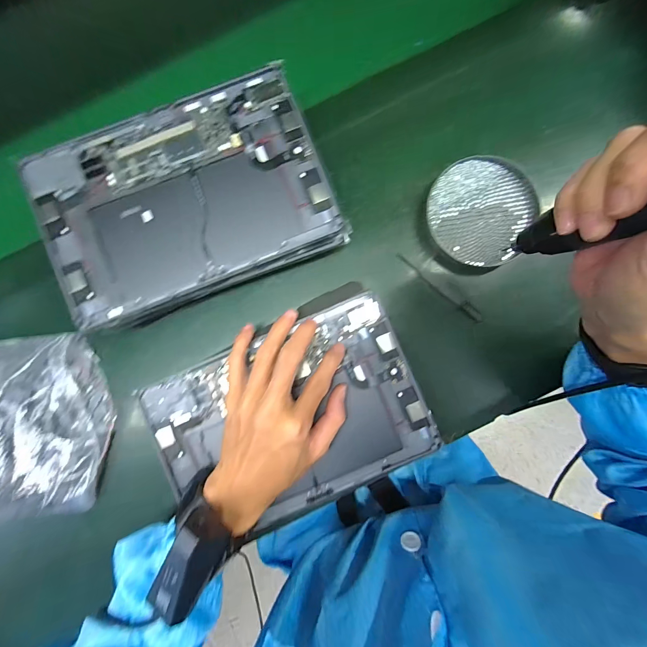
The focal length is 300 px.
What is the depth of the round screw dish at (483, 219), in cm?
31.6
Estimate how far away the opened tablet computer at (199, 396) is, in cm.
29.7
